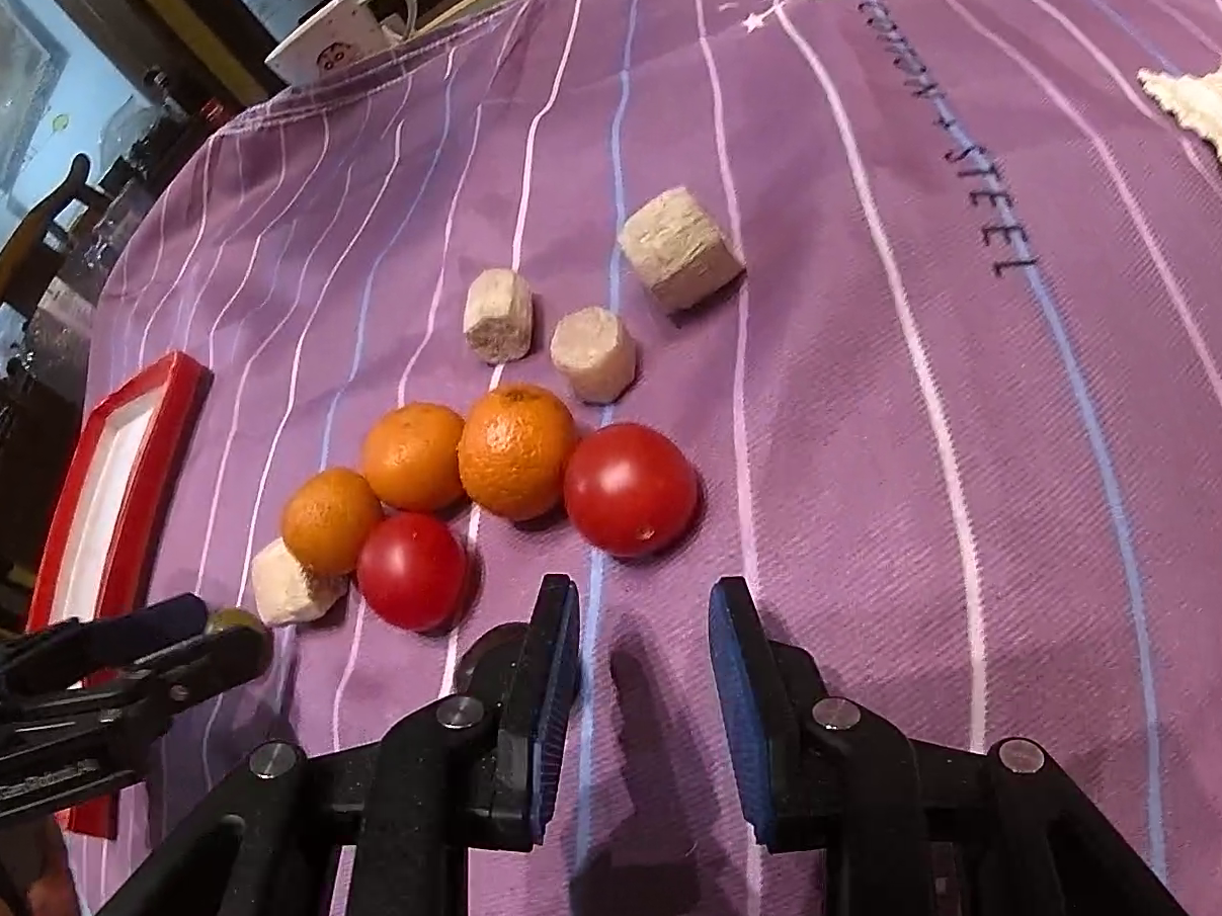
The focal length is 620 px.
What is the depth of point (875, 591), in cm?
12.4
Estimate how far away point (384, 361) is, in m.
0.240
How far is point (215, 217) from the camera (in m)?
0.443
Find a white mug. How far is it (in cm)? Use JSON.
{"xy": [336, 38], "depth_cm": 39.3}
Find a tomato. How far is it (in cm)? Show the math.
Position in the image: (632, 489)
Edge pixels: (579, 440), (680, 541)
Apparent size = √((680 - 579)² + (541 - 440)²) = 143 px
Actual size ≈ 3.4 cm
Depth = focal length · actual size / apparent size = 620 · 3.4 / 143 = 14.7 cm
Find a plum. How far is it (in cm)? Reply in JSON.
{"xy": [415, 573], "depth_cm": 15.4}
